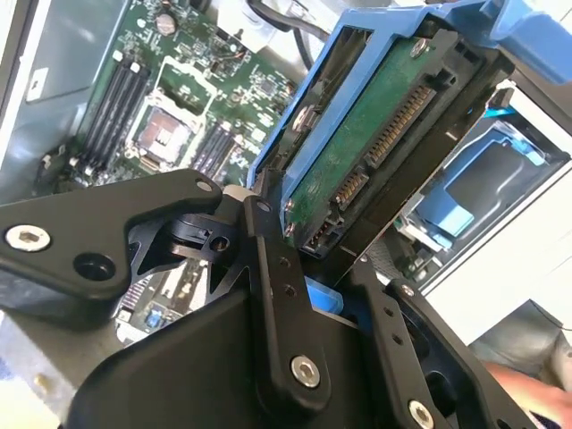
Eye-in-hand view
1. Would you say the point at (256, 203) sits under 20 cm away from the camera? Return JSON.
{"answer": true}
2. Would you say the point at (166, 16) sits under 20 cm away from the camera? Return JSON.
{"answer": false}
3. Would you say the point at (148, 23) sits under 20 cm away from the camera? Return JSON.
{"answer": false}
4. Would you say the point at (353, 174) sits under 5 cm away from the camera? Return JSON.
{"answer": false}
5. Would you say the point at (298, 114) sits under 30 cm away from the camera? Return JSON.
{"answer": true}
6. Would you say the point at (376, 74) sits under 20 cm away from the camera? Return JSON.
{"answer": true}
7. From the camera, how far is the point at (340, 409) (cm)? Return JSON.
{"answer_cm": 7.1}
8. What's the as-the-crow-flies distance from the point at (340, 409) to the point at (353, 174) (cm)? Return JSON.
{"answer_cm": 6.3}
